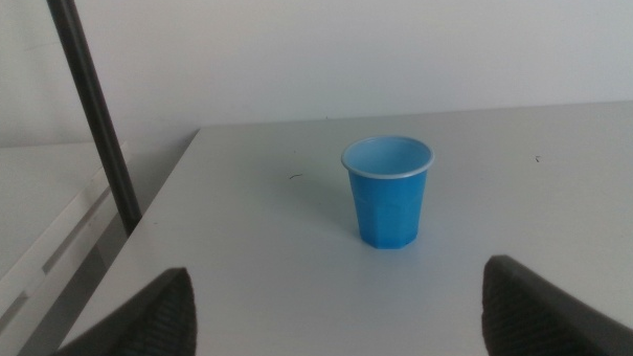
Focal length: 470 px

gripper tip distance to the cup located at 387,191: 23.6 centimeters
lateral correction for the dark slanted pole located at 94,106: left
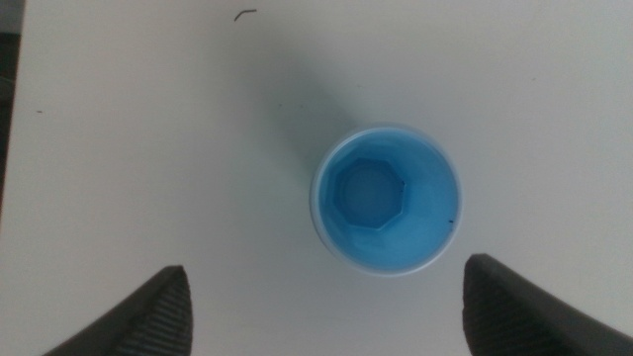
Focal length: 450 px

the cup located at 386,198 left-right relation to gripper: right
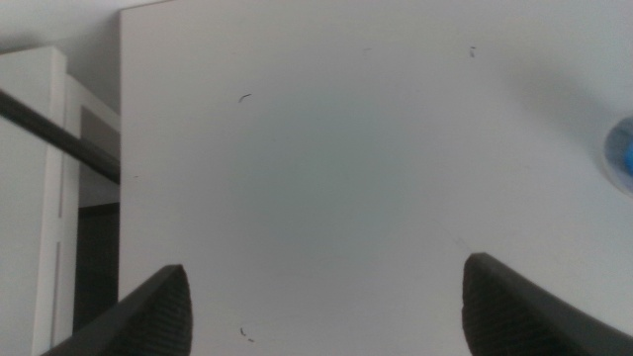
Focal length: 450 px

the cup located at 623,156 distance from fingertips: 41.2 centimeters
